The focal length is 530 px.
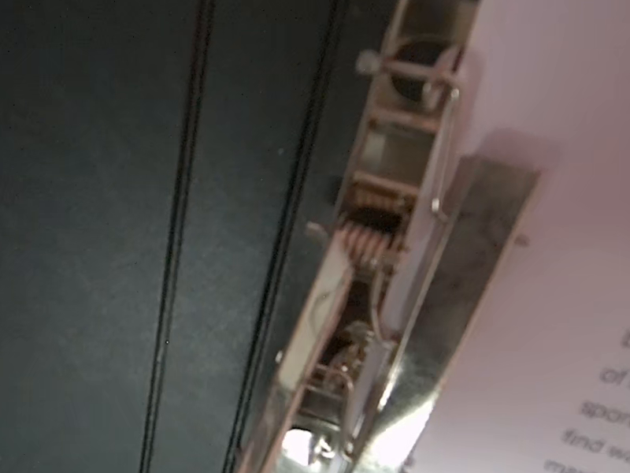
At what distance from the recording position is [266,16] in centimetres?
8.3

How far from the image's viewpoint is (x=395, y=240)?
0.295 feet

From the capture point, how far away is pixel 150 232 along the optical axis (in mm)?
97

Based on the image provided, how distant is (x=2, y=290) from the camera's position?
0.11m

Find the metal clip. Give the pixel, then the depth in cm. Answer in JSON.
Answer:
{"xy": [385, 279], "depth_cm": 9.2}

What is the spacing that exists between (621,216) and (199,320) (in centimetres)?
7.1

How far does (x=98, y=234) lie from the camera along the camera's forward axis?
99mm

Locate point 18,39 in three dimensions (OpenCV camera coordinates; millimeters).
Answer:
(-52, -32, 87)

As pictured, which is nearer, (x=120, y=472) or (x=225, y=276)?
(x=225, y=276)

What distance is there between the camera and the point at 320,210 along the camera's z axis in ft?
0.30

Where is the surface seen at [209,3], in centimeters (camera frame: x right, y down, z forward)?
(-1.7, -3.3, 8.3)

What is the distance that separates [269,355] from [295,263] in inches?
0.78

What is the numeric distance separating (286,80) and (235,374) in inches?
2.15

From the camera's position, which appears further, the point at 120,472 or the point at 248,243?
the point at 120,472

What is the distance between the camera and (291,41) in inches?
3.28

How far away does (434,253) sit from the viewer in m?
0.09

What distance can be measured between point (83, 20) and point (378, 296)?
0.07 meters
